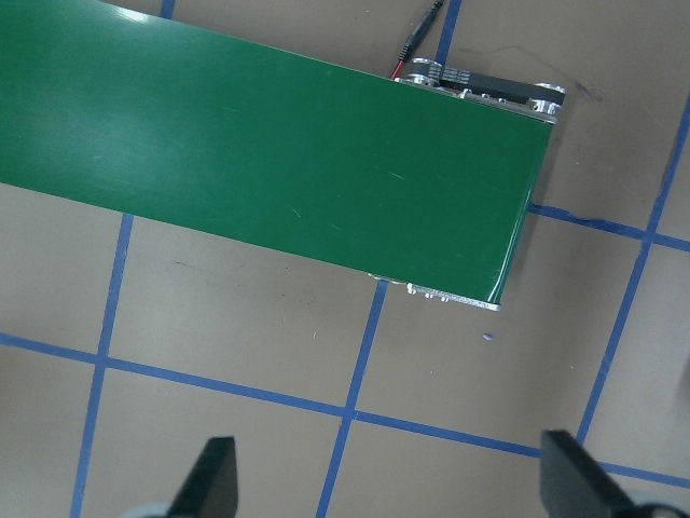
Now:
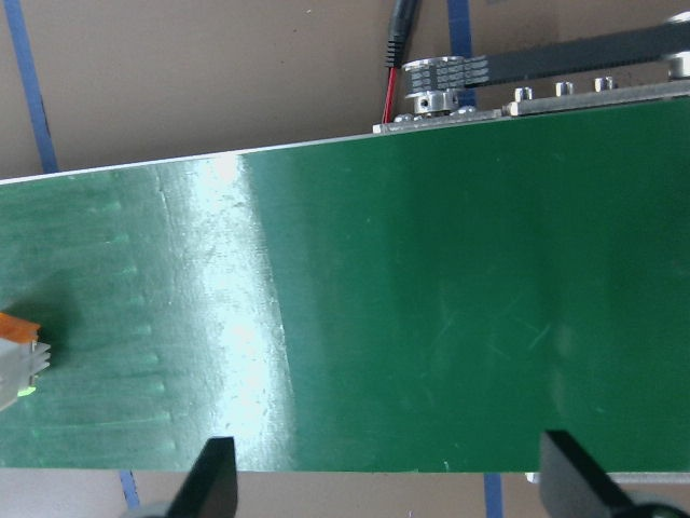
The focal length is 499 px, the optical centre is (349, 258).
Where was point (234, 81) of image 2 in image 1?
[309, 29]
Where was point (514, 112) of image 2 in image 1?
[462, 97]
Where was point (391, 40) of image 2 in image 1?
[407, 46]
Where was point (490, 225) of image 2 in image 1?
[434, 146]
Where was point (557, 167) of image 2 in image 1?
[472, 129]
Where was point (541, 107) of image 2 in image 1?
[474, 99]
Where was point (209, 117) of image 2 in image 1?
[285, 43]
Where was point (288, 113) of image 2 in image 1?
[333, 61]
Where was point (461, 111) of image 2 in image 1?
[438, 88]
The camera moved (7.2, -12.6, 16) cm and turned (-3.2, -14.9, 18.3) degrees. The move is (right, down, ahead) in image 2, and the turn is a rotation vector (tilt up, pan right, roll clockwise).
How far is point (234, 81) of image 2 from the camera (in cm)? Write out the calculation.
In image 1: (309, 29)
Lens distortion: small
Corrected for the turn = (309, 29) rotated by (3.2, 14.9, -18.3) degrees = (362, 0)
Shift in x = 362 - 234 = 128 px
Pixels from centre = 362 - 349 = 13 px
Depth = (focal length * move right - pixels from centre * move ahead) / shift = (499 * 7.2 - 13 * 16) / 128 = (3592.8 - 208) / 128 = 3384.8 / 128 = 26.4 cm
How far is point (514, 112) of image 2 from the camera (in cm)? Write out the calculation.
In image 1: (462, 97)
Lens distortion: small
Corrected for the turn = (462, 97) rotated by (3.2, 14.9, -18.3) degrees = (542, -2)
Shift in y = -2 - 112 = -114 px
Pixels from centre = -2 - 258 = -260 px
Depth = (focal length * move down - pixels from centre * move ahead) / shift = (499 * (-12.6) - (-260) * 16) / (-114) = (-6287.4 - (-4160)) / (-114) = -2127.4 / (-114) = 18.7 cm
